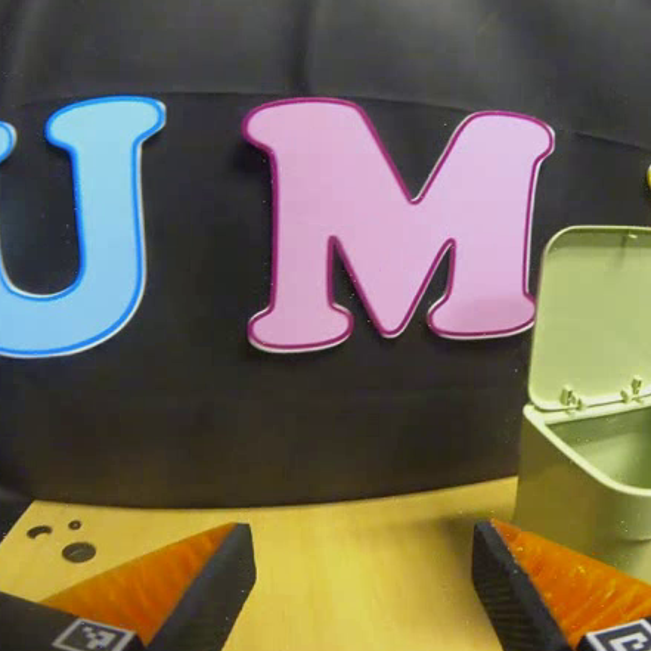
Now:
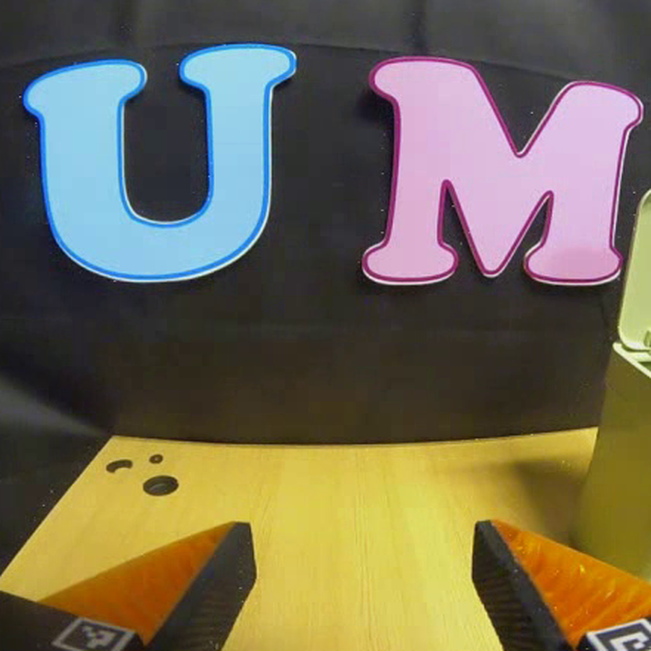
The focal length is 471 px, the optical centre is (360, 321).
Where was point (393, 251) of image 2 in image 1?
[280, 317]
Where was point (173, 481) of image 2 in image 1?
[91, 548]
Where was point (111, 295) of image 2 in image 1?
[4, 367]
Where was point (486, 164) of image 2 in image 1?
[377, 214]
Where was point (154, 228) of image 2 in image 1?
[31, 301]
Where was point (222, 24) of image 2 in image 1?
[91, 75]
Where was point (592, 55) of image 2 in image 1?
[496, 81]
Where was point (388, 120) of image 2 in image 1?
[266, 173]
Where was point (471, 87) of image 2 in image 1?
[357, 129]
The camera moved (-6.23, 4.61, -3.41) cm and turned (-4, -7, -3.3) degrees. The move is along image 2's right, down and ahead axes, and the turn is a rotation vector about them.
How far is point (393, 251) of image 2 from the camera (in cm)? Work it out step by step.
Same point in image 1: (280, 317)
Lens distortion: too large to triangulate
Depth by eye ≈ 54.8 cm
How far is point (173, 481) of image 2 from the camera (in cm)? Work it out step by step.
Same point in image 1: (91, 548)
Lens distortion: too large to triangulate
Depth by eye ≈ 60.8 cm
